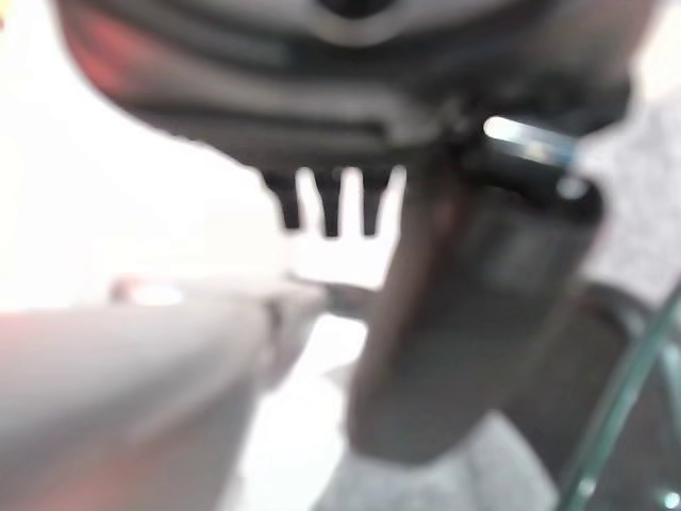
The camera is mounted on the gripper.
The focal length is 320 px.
The spot at <231, 461> lies at roughly 4.6 inches from the camera.
The spot at <665, 487> is more remote from the camera than the spot at <409, 401> by 3.0 inches.
From the lens, the spot at <169, 405> is about 3.8 inches away.
From the viewpoint of this photo, the spot at <370, 348> is 3.0 inches away.
The camera is separated from the spot at <123, 405> by 3.4 inches.
